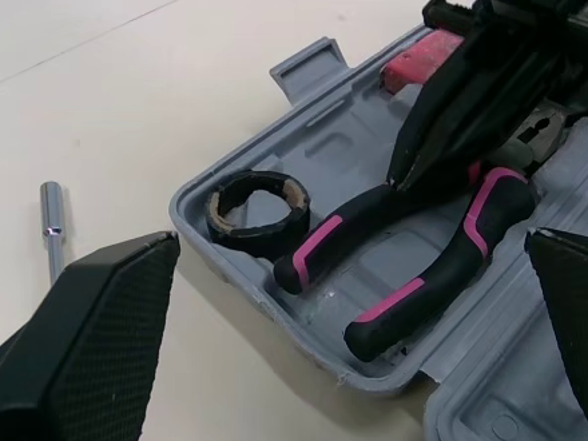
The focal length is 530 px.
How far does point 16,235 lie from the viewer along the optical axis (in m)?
0.245

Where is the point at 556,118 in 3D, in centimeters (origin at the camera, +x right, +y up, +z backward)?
(11.8, 4.6, -22.9)

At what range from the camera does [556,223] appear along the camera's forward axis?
0.198m

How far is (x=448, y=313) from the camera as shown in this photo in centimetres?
18.0

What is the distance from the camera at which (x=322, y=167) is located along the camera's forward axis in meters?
0.237

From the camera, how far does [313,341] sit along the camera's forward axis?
178mm

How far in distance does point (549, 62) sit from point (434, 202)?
6.9 cm

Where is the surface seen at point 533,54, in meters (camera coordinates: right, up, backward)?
(0.085, 0.059, -0.181)

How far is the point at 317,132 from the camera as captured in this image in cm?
25.1

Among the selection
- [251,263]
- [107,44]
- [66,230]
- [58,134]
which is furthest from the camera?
[107,44]

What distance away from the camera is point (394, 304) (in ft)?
0.573

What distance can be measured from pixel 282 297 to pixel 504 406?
0.085 m

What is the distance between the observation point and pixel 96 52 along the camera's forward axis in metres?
0.348

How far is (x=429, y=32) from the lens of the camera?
28.1 cm

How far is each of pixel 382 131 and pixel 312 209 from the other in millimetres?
55

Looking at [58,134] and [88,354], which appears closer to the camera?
[88,354]

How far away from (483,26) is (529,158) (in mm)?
60

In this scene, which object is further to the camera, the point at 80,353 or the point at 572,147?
the point at 572,147

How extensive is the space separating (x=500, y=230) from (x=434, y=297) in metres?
0.042

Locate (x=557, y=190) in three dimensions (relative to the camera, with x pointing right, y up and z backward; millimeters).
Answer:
(108, 12, -210)

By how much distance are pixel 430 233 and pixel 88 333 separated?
163mm

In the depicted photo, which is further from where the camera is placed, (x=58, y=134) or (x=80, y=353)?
(x=58, y=134)

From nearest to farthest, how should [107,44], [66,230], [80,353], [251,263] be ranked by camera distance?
[80,353] < [251,263] < [66,230] < [107,44]
